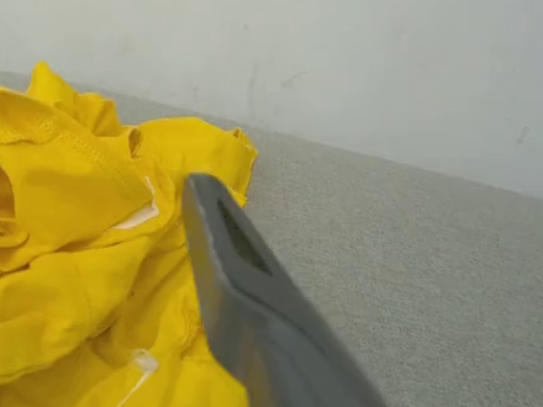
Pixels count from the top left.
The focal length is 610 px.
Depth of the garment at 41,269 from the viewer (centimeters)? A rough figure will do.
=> around 24 centimeters
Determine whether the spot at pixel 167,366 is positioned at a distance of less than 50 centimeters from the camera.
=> yes
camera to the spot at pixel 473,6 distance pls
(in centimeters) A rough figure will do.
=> around 62 centimeters
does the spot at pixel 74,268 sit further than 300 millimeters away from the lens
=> no
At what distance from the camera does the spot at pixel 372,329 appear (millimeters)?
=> around 341 millimeters
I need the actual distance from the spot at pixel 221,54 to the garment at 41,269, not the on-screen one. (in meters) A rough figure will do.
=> around 0.45 meters
